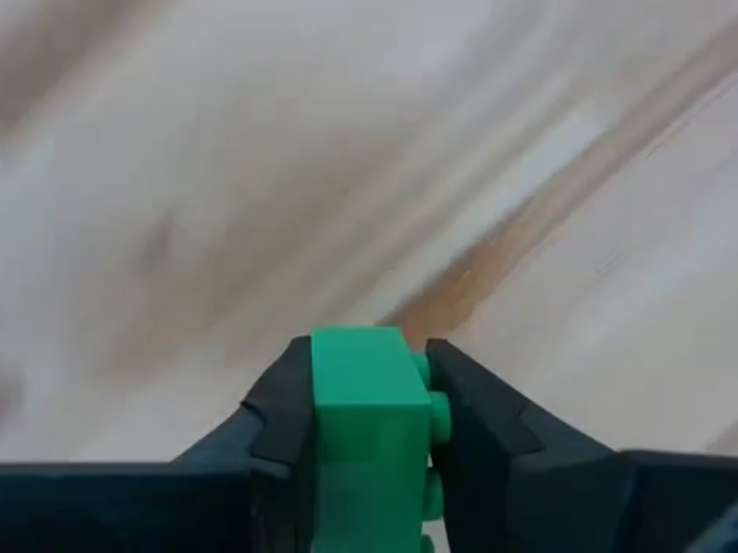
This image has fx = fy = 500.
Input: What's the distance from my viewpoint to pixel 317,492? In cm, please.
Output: 7.8 centimetres
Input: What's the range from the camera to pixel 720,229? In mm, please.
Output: 136 millimetres
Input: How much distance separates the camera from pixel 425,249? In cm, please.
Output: 12.4 centimetres
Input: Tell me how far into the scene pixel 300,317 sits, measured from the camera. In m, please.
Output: 0.124 metres
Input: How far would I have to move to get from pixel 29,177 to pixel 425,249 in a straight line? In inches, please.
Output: 3.7 inches
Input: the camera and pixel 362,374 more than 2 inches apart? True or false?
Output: true
